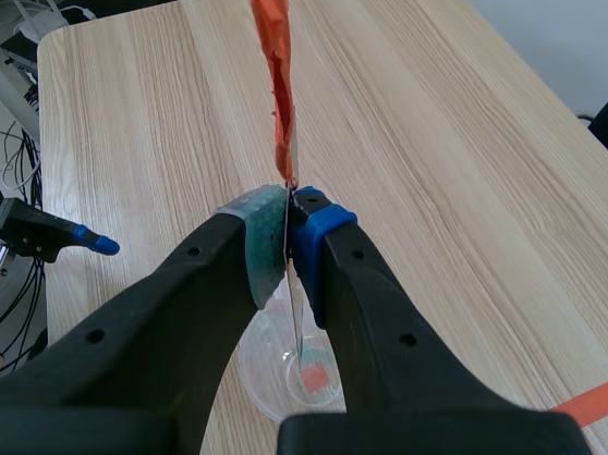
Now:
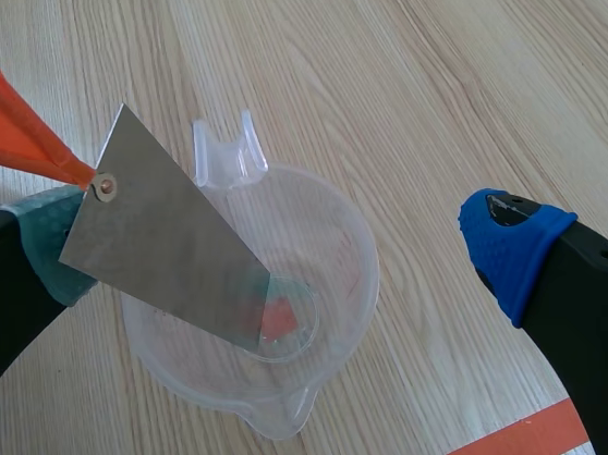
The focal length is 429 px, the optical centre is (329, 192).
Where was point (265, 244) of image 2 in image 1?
[305, 325]
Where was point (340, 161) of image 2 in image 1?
hidden
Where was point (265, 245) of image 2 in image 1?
[305, 326]
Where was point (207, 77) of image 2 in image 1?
hidden
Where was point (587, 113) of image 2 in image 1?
[525, 227]
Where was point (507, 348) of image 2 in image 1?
hidden
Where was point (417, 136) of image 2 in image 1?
[406, 246]
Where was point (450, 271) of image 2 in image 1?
hidden
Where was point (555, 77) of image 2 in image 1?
[502, 200]
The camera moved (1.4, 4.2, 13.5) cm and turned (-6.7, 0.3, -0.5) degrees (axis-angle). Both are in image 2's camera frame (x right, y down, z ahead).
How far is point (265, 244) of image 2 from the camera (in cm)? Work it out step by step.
Match in image 1: (305, 325)
Lens distortion: small
Corrected for the turn = (305, 325) rotated by (6.7, -0.3, 0.5) degrees = (303, 272)
Shift in x = 303 - 265 = 38 px
Pixels from centre = 303 - 329 = -26 px
Depth = (focal length * move right - pixels from centre * move ahead) / shift = (429 * 1.4 - (-26) * 13.5) / 38 = (600.6 - (-351)) / 38 = 951.6 / 38 = 25.0 cm
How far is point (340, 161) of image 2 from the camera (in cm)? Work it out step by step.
Match in image 1: hidden, so can't triangulate
Depth ~ 27.9 cm
